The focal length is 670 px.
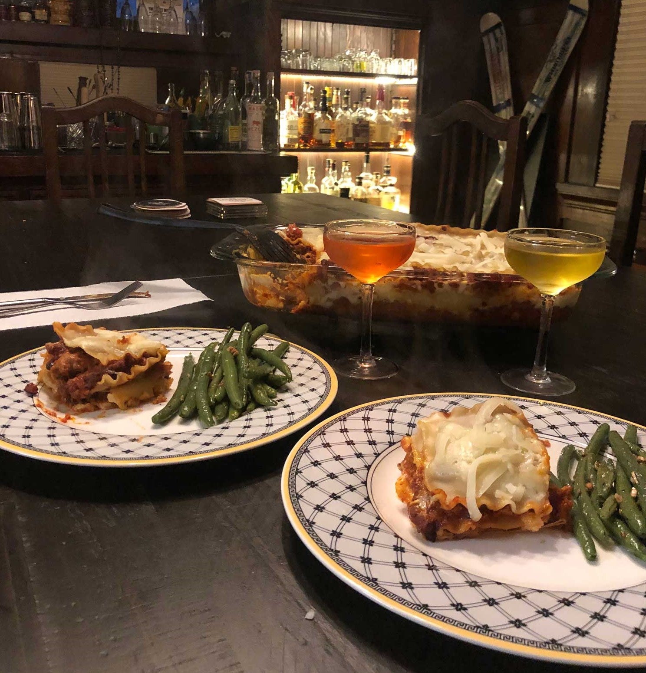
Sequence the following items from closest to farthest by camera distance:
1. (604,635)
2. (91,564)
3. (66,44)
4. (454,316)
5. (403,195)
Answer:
(604,635), (91,564), (454,316), (66,44), (403,195)

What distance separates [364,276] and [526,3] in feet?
13.8

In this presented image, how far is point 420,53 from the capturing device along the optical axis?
458 cm

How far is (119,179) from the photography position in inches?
177

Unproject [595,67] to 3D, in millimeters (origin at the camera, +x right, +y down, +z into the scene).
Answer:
(1617, -1595, 3951)

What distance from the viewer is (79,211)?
91.3 inches

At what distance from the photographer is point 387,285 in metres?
1.07

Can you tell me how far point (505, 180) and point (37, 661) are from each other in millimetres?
2238

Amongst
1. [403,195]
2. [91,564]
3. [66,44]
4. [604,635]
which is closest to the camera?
[604,635]

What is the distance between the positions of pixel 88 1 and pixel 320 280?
3818mm

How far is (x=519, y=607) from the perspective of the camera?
0.46m

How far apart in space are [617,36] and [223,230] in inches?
119

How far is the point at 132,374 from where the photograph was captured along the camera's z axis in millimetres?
803

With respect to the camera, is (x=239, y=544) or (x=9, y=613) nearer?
(x=9, y=613)

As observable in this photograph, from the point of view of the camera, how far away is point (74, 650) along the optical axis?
0.44 metres

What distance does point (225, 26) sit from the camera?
454 centimetres

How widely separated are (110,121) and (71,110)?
1623 mm

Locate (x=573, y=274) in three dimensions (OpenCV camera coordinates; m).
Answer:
(0.35, -0.09, 0.93)

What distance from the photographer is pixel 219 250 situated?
122cm

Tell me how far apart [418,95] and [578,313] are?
12.1ft

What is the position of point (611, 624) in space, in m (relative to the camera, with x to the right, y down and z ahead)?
(0.19, 0.19, 0.44)

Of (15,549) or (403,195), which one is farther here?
(403,195)

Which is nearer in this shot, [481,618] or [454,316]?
[481,618]
